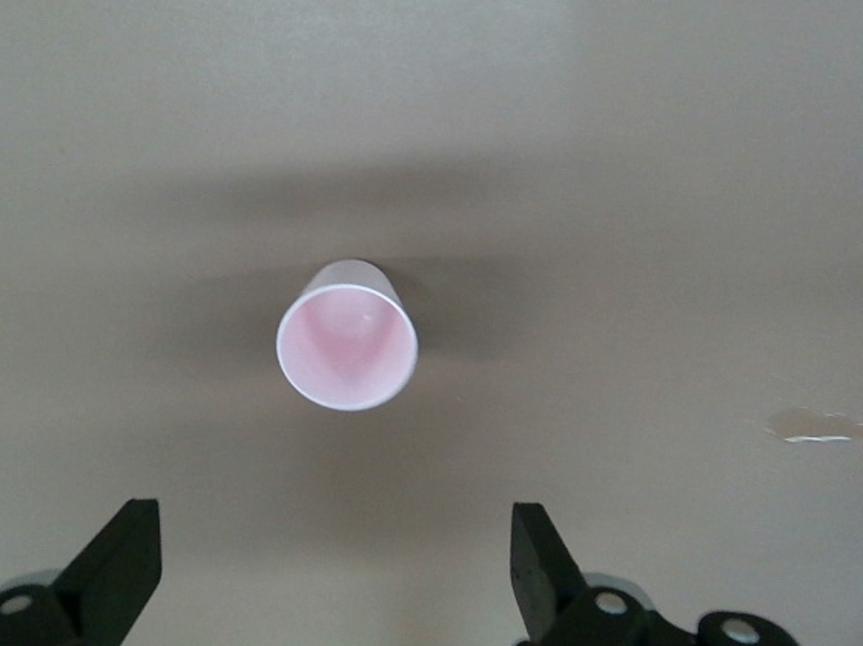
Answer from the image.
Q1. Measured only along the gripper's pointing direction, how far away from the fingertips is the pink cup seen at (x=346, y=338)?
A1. Approximately 23.4 centimetres.

